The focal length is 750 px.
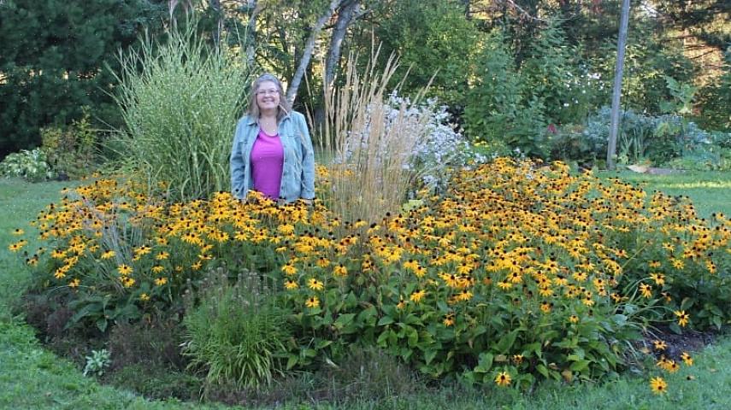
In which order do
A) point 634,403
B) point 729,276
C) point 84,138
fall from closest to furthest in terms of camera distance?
point 634,403 → point 729,276 → point 84,138

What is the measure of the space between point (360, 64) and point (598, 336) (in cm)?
1227

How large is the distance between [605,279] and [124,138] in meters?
3.95

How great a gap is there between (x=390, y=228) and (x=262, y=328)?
0.77 m

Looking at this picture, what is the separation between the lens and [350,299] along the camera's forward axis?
3.51 metres

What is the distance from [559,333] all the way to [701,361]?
820 millimetres

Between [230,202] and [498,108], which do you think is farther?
[498,108]

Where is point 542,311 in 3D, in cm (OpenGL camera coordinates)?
(77, -46, -326)

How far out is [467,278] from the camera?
3.31 metres

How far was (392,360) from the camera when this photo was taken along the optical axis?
334 centimetres

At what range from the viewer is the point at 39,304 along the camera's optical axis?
4.21 m

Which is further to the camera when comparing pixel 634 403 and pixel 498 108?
pixel 498 108

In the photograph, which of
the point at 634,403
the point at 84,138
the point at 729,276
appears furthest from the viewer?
the point at 84,138

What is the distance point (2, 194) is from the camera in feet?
27.5

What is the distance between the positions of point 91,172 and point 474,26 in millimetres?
8703

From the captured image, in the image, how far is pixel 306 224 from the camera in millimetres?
4027

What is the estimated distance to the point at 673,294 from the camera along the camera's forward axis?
413 centimetres

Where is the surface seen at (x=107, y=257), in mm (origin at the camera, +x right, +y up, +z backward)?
(-1328, -271, -3855)

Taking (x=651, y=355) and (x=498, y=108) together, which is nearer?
(x=651, y=355)

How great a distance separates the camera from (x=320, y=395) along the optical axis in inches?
131

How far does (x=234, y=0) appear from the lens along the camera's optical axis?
1445 cm

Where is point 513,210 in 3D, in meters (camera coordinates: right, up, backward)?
(0.85, -0.03, -4.29)

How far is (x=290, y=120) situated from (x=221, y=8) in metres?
7.35
